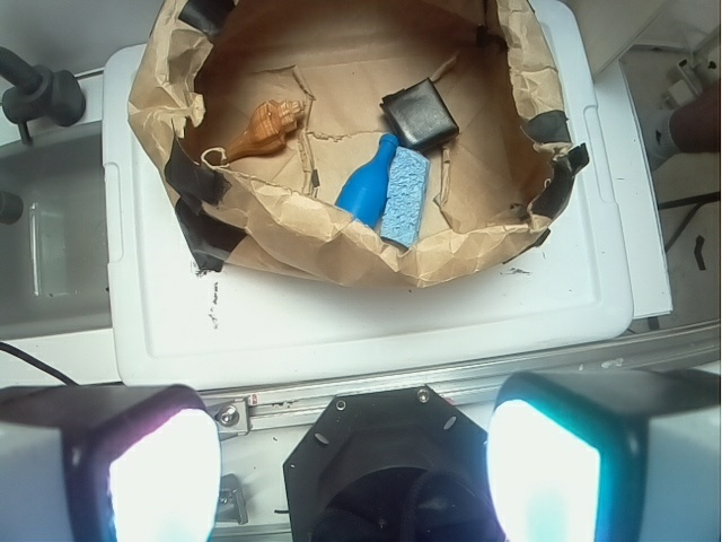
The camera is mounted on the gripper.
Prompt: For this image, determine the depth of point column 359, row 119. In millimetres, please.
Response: 286 millimetres

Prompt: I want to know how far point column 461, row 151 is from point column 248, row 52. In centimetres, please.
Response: 18.4 centimetres

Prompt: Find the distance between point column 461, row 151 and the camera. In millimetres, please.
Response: 281 millimetres

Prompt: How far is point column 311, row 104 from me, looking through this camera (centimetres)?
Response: 28.9 centimetres

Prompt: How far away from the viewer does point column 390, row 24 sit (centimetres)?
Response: 27.8 centimetres

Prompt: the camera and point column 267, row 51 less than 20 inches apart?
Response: yep

